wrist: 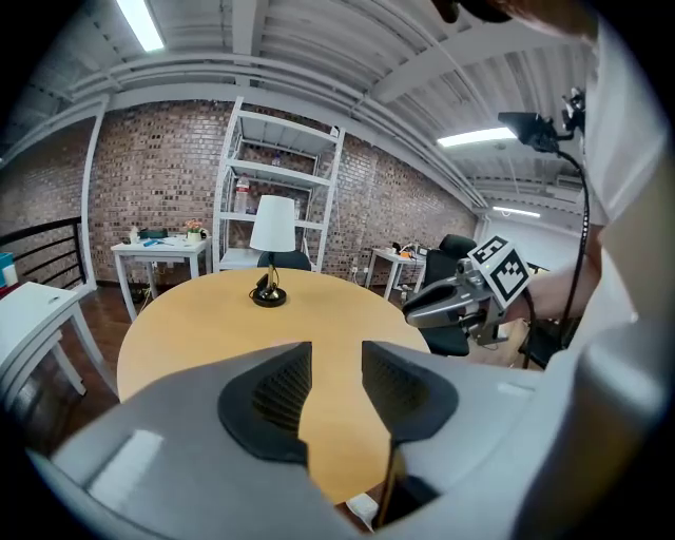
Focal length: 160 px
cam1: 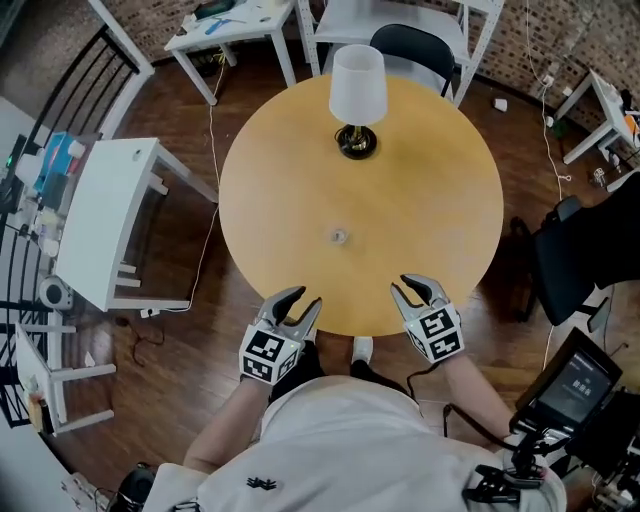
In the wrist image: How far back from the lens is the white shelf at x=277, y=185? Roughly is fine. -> 6 feet
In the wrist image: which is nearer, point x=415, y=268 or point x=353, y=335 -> point x=353, y=335
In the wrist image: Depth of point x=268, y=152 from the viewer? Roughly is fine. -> 5 feet
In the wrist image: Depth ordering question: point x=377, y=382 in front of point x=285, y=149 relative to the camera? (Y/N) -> Y
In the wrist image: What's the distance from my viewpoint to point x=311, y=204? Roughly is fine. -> 7 feet
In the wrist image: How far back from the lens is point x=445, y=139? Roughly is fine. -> 5 feet
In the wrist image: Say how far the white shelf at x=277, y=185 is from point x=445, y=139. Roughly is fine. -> 7 feet
